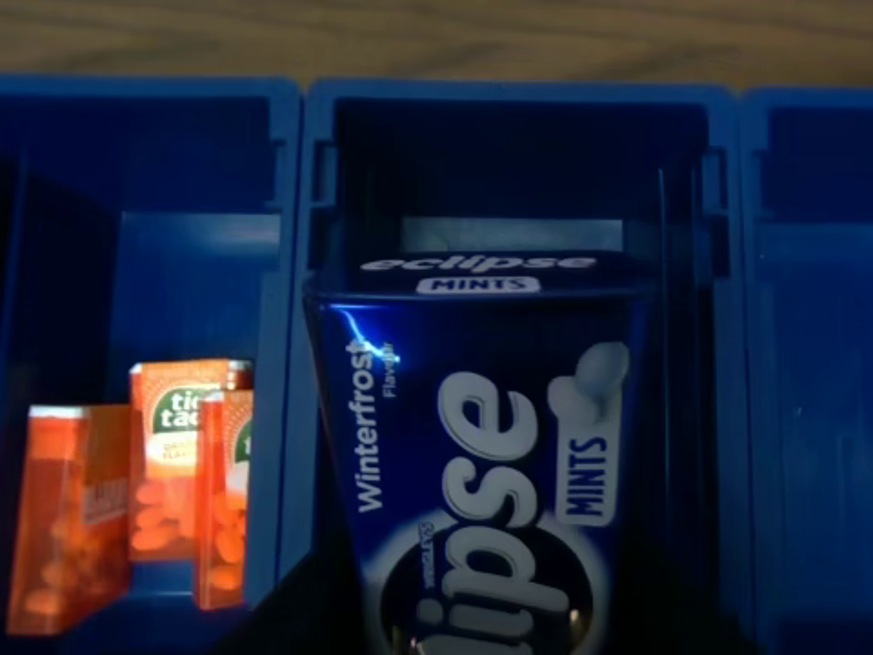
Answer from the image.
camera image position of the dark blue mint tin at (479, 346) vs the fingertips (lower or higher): higher
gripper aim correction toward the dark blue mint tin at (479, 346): left 0.2 cm, up 4.3 cm
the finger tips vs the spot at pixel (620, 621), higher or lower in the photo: higher
